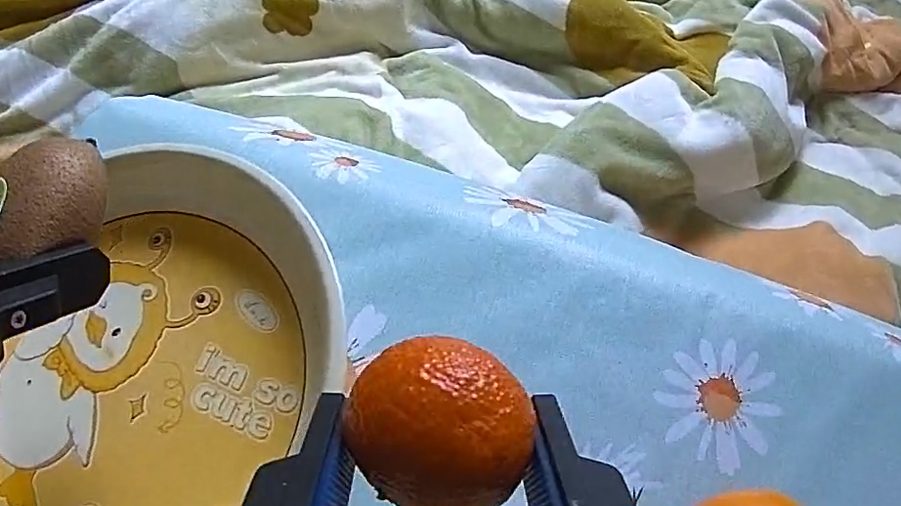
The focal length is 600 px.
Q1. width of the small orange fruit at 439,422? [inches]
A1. 1.3

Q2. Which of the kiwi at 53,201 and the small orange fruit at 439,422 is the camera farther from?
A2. kiwi

